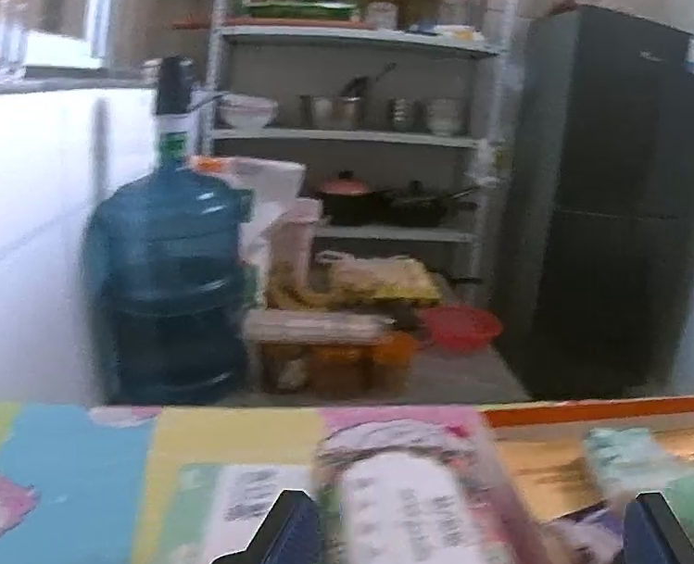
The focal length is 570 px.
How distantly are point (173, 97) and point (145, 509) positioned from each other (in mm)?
756

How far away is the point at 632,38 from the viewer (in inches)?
64.77

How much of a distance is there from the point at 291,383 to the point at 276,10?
1.342 metres

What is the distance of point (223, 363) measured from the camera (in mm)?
1030

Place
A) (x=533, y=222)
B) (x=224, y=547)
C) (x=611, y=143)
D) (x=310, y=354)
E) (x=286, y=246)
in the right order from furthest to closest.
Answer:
1. (x=533, y=222)
2. (x=611, y=143)
3. (x=286, y=246)
4. (x=310, y=354)
5. (x=224, y=547)

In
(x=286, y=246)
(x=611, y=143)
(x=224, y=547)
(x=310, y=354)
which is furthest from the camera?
(x=611, y=143)

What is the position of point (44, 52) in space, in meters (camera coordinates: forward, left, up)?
(0.815, 0.529, 0.391)

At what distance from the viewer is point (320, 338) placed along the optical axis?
102.6 centimetres

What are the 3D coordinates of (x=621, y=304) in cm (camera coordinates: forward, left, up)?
(199.4, -103.3, -7.1)

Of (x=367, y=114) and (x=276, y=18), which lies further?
(x=367, y=114)

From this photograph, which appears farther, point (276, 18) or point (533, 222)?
point (533, 222)

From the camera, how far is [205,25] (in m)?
1.802

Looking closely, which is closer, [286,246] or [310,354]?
[310,354]

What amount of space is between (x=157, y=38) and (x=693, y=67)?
6.006ft

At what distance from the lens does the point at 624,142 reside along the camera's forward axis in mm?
1786

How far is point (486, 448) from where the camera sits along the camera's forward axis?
350 mm

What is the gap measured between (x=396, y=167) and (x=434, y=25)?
586 mm

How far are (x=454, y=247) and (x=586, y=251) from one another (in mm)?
515

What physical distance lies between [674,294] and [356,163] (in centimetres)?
139.0

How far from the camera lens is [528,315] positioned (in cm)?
201.5

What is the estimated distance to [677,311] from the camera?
208.1 centimetres

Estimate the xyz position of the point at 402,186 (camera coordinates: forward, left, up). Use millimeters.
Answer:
(2277, -214, 384)

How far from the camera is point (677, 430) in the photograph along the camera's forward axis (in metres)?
0.402
